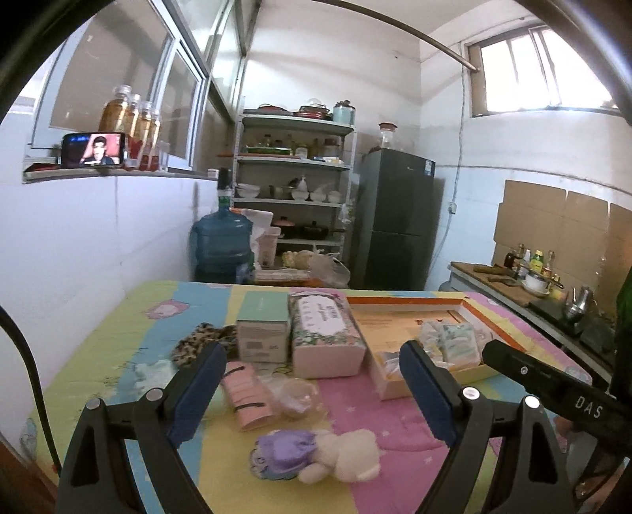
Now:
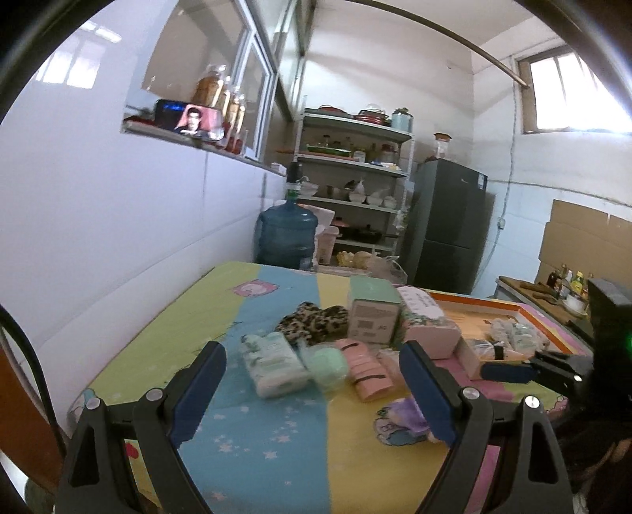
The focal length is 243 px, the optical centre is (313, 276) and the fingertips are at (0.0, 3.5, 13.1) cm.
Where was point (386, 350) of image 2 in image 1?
[265, 376]
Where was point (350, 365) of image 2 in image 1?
[231, 391]
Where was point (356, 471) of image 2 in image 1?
[226, 503]
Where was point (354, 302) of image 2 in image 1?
[238, 323]
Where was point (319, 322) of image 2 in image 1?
[208, 346]
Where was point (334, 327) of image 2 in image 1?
[225, 349]
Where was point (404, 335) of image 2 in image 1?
[292, 356]
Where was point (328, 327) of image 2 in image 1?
[219, 349]
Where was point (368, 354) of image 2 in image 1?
[253, 378]
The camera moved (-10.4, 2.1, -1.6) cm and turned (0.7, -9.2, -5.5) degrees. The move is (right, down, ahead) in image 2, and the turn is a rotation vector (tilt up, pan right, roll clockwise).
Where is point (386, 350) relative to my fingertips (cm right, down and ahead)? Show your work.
Same point in image 1: (265, 376)
Lens distortion: too large to triangulate
Depth ≈ 25.7 cm
Right of the camera ≈ 8.2 cm
Down from the camera ≈ 8.4 cm
Offset = (right, down, depth) - fingertips = (8.2, 8.4, 25.7) - (0.0, 3.5, 13.1) = (8.2, 4.9, 12.6) cm
Would the fingertips close on that exact spot? no
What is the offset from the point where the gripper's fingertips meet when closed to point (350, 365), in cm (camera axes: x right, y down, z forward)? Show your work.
Same point in image 1: (231, 391)
Lens distortion: too large to triangulate
Depth ≈ 26.0 cm
Right of the camera ≈ 4.2 cm
Down from the camera ≈ 10.1 cm
Offset = (right, down, depth) - fingertips = (4.2, 10.1, 26.0) - (0.0, 3.5, 13.1) = (4.2, 6.6, 12.9) cm
Would the fingertips close on that exact spot? no
